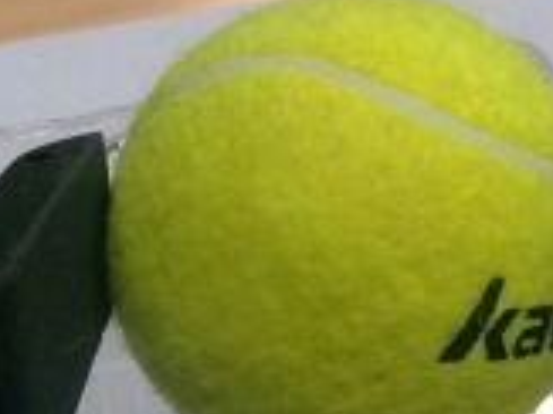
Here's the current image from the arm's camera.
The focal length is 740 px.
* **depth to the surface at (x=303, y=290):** 6.7 centimetres
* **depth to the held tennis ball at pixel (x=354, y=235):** 6.6 centimetres
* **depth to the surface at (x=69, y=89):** 29.6 centimetres
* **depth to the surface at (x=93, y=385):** 22.5 centimetres
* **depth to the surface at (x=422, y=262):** 6.6 centimetres
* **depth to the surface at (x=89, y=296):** 8.9 centimetres
